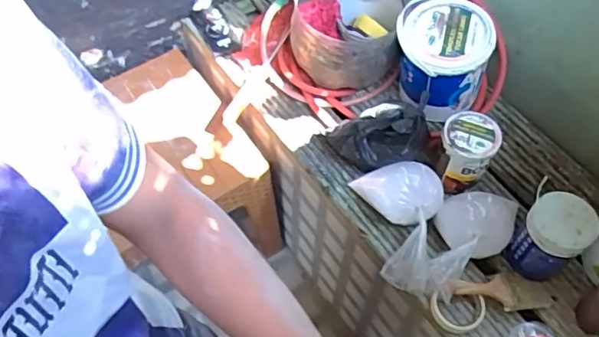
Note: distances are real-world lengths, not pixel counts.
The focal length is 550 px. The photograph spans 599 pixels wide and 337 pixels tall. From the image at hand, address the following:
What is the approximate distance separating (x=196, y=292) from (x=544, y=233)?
2.294 feet

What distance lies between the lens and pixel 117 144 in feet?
1.26

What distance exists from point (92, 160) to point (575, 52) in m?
1.03

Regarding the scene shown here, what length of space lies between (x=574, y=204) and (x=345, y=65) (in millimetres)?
513

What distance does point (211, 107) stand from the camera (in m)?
1.35

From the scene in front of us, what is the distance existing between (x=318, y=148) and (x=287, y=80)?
183 mm

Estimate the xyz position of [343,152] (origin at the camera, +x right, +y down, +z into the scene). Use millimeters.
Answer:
(93, -33, 1166)

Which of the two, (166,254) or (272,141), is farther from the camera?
(272,141)

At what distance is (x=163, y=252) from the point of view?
0.46 metres

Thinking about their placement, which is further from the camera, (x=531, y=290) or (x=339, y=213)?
(x=339, y=213)

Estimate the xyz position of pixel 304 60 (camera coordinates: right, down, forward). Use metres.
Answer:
(0.011, -0.236, 1.204)

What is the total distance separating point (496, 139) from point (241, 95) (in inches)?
22.16

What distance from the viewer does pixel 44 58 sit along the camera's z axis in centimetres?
33.1

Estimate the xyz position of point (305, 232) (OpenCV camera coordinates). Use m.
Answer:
(0.015, 0.163, 1.411)

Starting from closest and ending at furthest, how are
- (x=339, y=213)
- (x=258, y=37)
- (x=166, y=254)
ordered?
(x=166, y=254) < (x=339, y=213) < (x=258, y=37)

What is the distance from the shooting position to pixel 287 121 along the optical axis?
1.24m

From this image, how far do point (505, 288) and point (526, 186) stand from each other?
0.27 m

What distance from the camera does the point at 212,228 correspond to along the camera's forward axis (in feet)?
1.47

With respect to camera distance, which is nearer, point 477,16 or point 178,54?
point 477,16

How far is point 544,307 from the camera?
1.02 meters

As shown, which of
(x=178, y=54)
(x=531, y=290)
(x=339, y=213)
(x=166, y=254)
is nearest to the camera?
(x=166, y=254)

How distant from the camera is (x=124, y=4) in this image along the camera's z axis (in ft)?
4.06

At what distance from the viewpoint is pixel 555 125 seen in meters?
1.20
